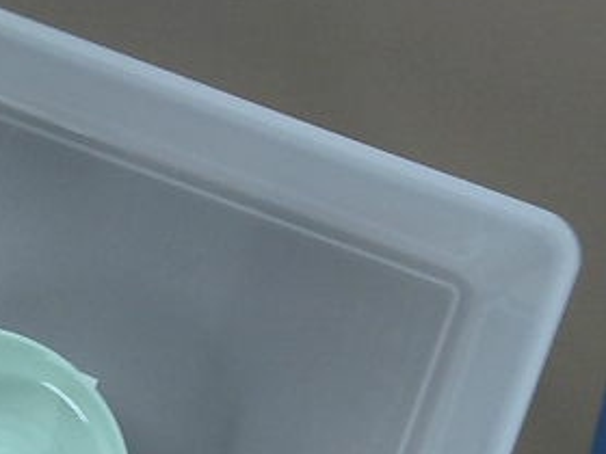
Distance of the spot at pixel x=343, y=325 from the lens?
(A) 401 mm (B) 1506 mm (C) 777 mm (D) 207 mm
A
Distance of the spot at pixel x=464, y=1 from the lens?
(A) 729 mm (B) 245 mm (C) 142 mm (D) 423 mm
D
Distance of the spot at pixel x=319, y=199 from the lens?
(A) 761 mm (B) 395 mm
B
